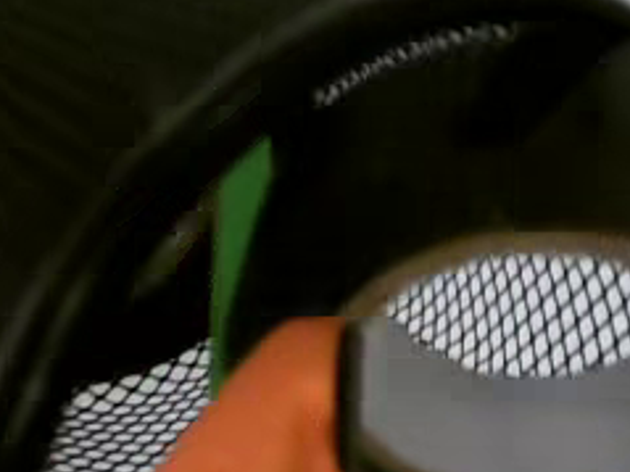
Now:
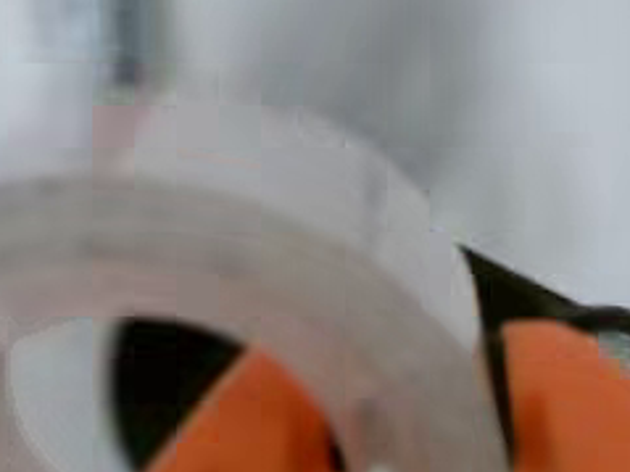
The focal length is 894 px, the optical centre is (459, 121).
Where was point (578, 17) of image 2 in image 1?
out of view
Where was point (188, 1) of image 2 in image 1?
out of view
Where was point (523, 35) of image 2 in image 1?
out of view
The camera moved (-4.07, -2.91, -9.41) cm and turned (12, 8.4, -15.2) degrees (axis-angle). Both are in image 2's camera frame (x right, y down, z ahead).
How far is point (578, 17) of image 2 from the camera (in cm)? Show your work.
Match in image 1: out of view, so can't triangulate
Estimated depth ≈ 30.4 cm
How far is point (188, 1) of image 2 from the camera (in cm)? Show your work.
Match in image 1: out of view, so can't triangulate
Estimated depth ≈ 20.4 cm
